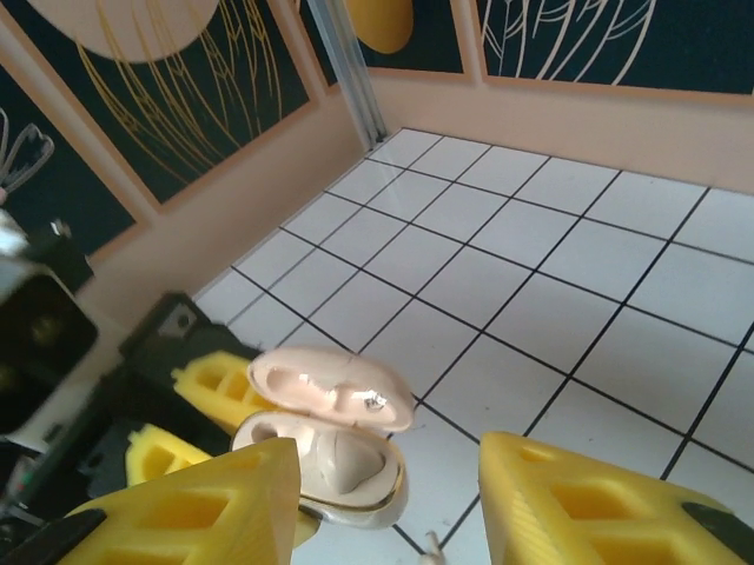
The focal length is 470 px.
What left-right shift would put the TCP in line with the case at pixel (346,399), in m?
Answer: 0.011 meters to the left
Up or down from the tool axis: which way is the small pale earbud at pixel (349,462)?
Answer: down
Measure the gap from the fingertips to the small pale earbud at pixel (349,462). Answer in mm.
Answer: roughly 36 millimeters
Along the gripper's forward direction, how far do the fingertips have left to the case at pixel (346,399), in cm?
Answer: roughly 4.1 centimeters
